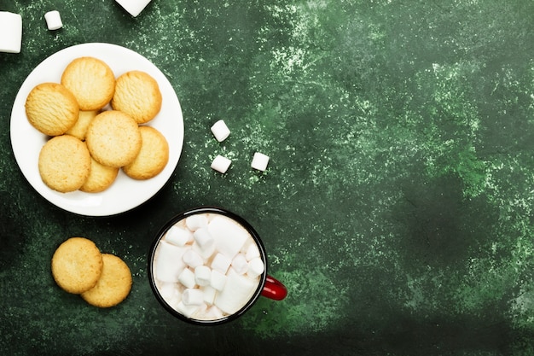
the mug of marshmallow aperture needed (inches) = 4.1
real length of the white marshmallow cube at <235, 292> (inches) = 1.5
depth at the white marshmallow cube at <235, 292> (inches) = 31.3
